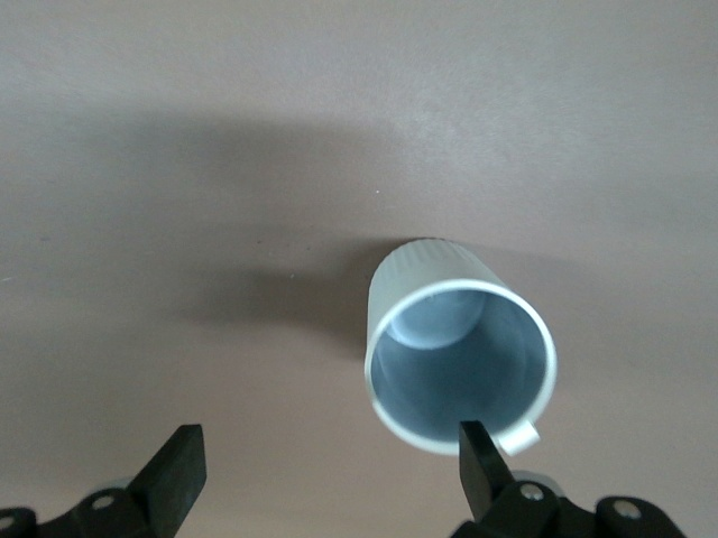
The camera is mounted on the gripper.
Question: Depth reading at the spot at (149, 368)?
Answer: 11.4 inches

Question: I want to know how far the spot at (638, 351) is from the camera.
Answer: 11.1 inches

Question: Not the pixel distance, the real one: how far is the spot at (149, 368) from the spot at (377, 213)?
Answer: 7.2 inches

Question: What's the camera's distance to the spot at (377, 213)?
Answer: 10.1 inches

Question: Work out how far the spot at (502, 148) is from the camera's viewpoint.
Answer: 9.6 inches

